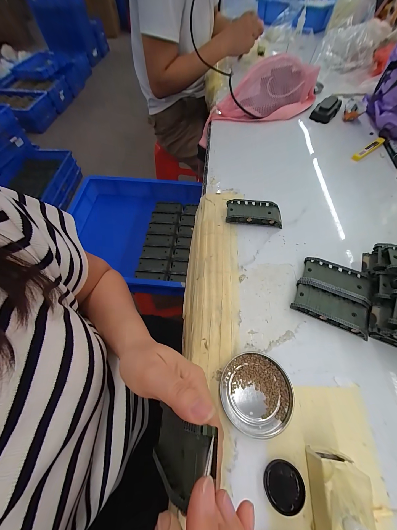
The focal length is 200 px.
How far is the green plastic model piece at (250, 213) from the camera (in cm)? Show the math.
Opposite edges: (227, 209), (280, 215)
Actual size across the view ≈ 9.6 cm
Size in pixels = √((280 - 227)² + (215 - 209)²) = 53 px
Distance from the camera = focal length · actual size / size in pixels = 200 · 9.6 / 53 = 36.2 cm
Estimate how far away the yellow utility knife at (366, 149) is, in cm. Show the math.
Opposite edges: (353, 160), (384, 138)
Actual size across the view ≈ 8.5 cm
Size in pixels = √((384 - 353)² + (160 - 138)²) = 38 px
Distance from the camera = focal length · actual size / size in pixels = 200 · 8.5 / 38 = 44.7 cm
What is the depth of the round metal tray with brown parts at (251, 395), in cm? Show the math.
Opposite edges: (257, 352), (257, 439)
Actual size across the view ≈ 9.8 cm
Size in pixels = 439 - 352 = 87 px
Distance from the camera = focal length · actual size / size in pixels = 200 · 9.8 / 87 = 22.5 cm
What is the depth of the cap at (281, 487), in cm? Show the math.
Opposite edges: (274, 459), (294, 516)
Actual size across the view ≈ 5.6 cm
Size in pixels = √((294 - 274)² + (516 - 459)²) = 60 px
Distance from the camera = focal length · actual size / size in pixels = 200 · 5.6 / 60 = 18.7 cm
